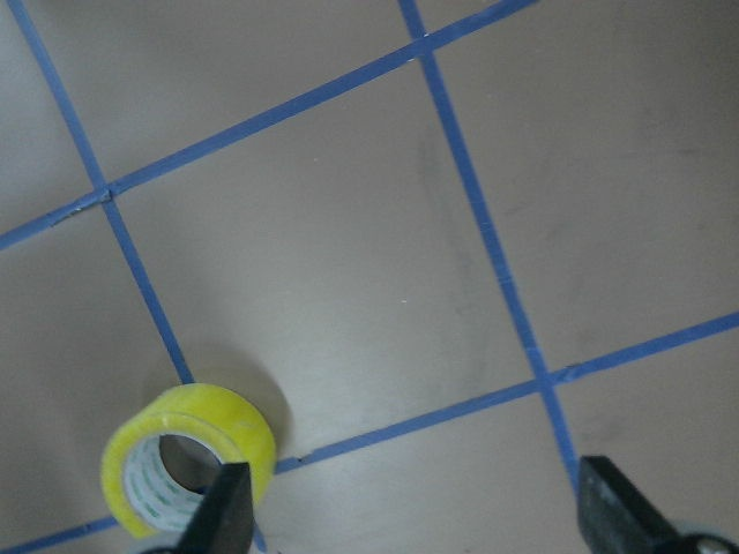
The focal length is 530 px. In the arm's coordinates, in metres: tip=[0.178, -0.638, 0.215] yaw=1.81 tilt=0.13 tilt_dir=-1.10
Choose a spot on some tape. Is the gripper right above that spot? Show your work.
Tape: at (209, 414)
Spot straight below the gripper: (430, 323)
Gap right in the image: about -0.148 m
Gap up in the image: about -0.058 m
Image right, in the arm's axes = (cos(yaw), sin(yaw)) = (cos(1.81), sin(1.81)) = (-0.237, 0.972)
Image up, in the arm's axes = (-sin(yaw), cos(yaw)) = (-0.972, -0.237)
Move = gap right * image right + gap up * image up = -0.148 * (-0.237, 0.972) + (-0.058) * (-0.972, -0.237) = (0.091, -0.130) m
Target = tip + move = (0.178, -0.638) + (0.091, -0.130) = (0.269, -0.768) m
Distance to move = sqrt(0.091^2 + (-0.130)^2) = 0.159 m
Lined up (within 0.02 m)? 0.159 >= 0.02, so no
